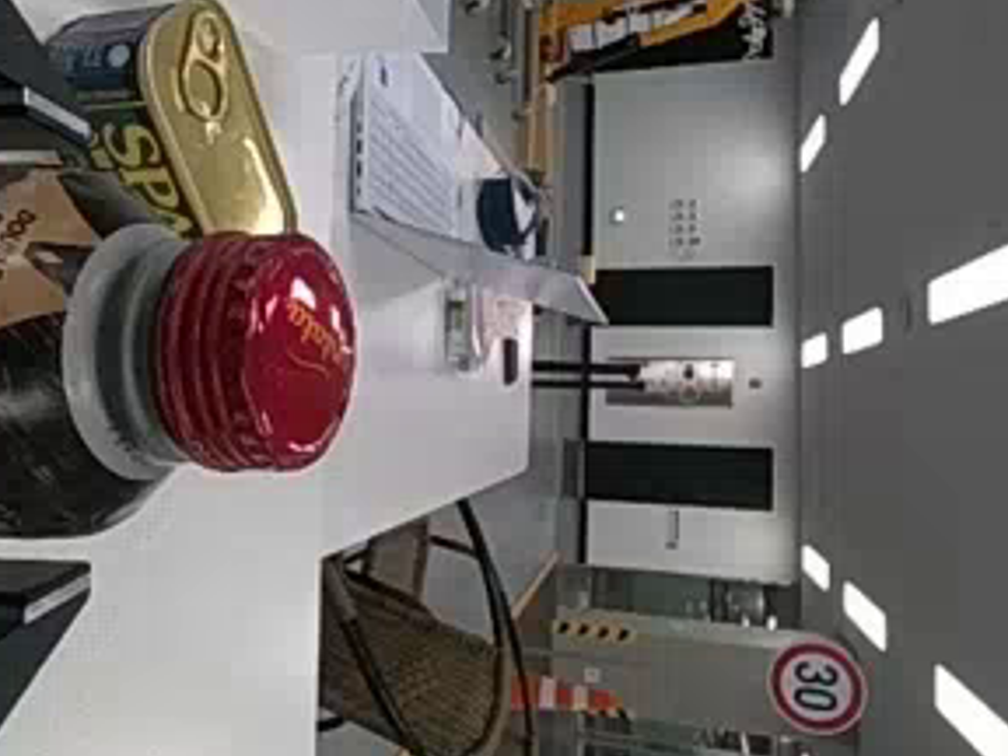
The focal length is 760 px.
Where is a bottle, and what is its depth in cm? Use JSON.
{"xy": [43, 351], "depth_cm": 10.7}
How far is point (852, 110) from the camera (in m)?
6.018
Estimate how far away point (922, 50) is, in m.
4.734
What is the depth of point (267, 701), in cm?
38.3
